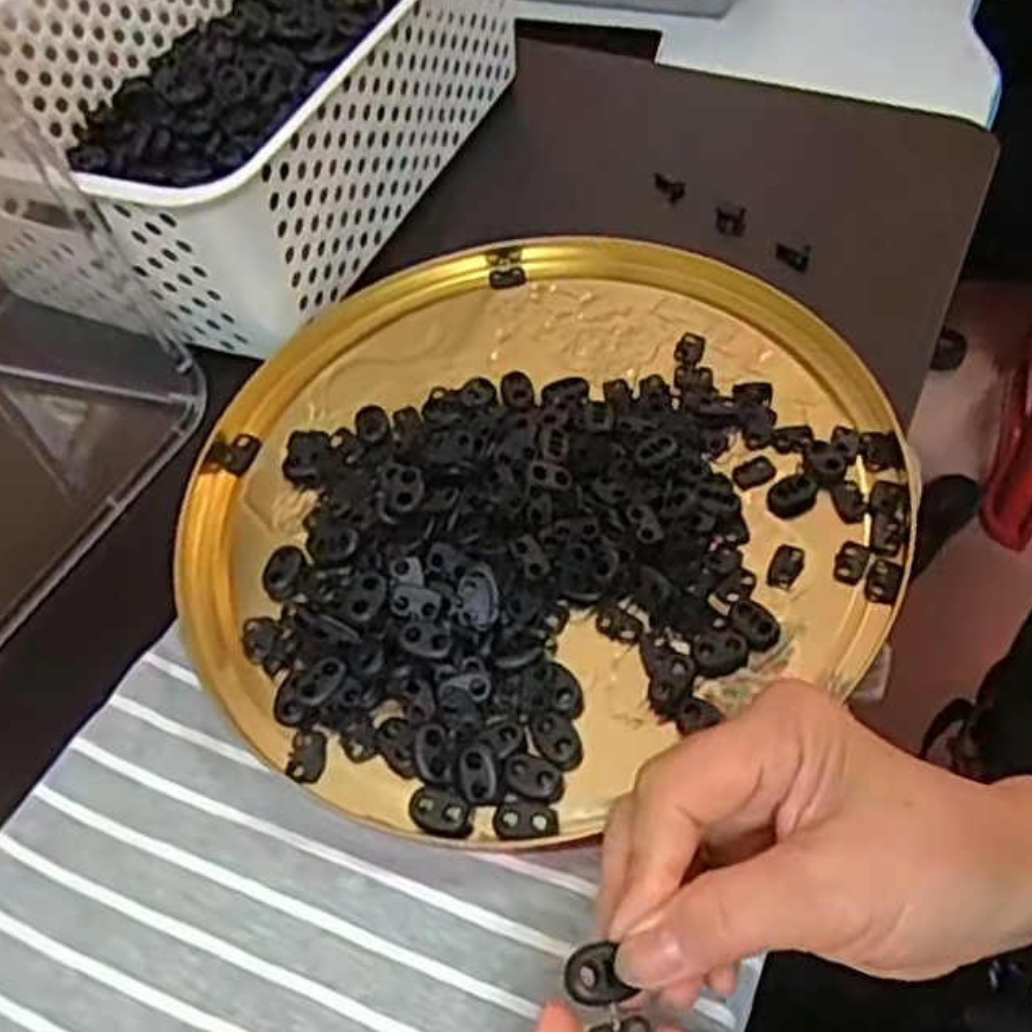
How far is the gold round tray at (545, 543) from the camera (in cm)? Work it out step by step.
Endpoints: (174, 533), (916, 533)
Actual size ≈ 31.0 cm
Size in pixels = 916 - 174 = 742 px
Focal length ≈ 1060 px
Depth = focal length * actual size / size in pixels = 1060 * 31.0 / 742 = 44.3 cm
